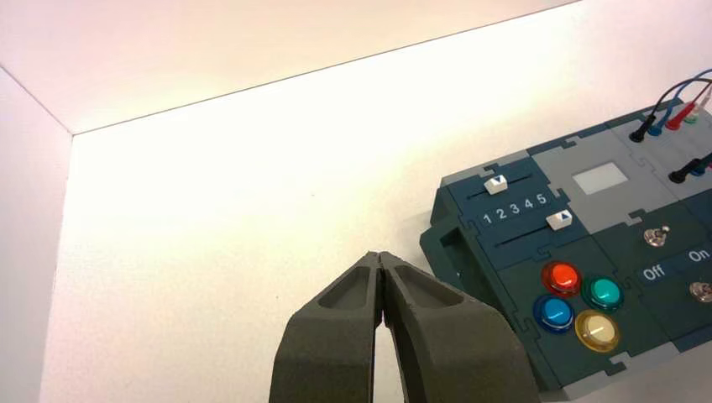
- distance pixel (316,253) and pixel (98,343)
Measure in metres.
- Around 0.264 meters.
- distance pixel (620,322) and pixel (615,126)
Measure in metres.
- Around 0.220 meters.
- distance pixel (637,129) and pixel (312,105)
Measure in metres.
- Around 0.417 meters.
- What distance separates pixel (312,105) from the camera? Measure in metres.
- That's 0.567 meters.
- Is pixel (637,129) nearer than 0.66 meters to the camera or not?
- yep
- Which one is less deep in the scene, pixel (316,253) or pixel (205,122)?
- The nearer one is pixel (316,253).
